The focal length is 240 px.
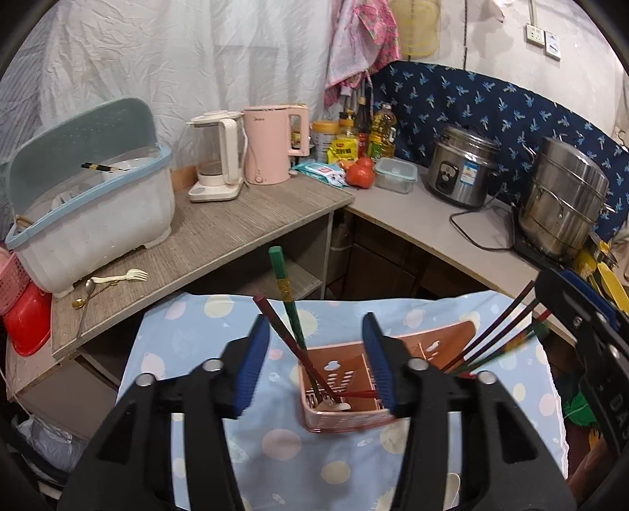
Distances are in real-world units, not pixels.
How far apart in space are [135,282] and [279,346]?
29.1cm

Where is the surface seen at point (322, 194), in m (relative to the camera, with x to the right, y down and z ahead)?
(0.021, -0.168, 0.656)

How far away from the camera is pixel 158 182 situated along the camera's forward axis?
366 mm

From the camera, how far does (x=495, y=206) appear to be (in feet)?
2.618

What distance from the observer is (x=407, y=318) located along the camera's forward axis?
37.9cm

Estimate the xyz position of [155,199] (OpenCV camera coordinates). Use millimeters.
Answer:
(-299, -104, 375)

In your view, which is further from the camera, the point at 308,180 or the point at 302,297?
the point at 302,297

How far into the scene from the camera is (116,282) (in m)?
0.345

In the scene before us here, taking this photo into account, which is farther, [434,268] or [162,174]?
[434,268]

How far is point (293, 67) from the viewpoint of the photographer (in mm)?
708

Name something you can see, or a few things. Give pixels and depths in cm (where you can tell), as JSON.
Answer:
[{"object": "grey counter", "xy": [220, 244], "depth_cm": 45.6}, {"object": "steel steamer pot", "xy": [562, 212]}, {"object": "green chopstick", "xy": [284, 291]}, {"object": "rice cooker", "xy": [460, 173], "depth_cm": 65.2}, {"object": "blue dotted cloth", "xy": [196, 353], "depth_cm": 31.7}, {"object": "pink slotted utensil basket", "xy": [346, 409]}]

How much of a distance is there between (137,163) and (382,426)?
2.320ft

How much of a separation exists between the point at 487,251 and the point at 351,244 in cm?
49.1

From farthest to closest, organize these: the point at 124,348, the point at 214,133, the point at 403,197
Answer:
the point at 403,197
the point at 214,133
the point at 124,348

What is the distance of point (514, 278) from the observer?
0.457 m

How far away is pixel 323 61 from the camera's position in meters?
0.761

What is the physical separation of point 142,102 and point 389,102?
42.32 inches

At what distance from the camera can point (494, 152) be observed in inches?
23.10
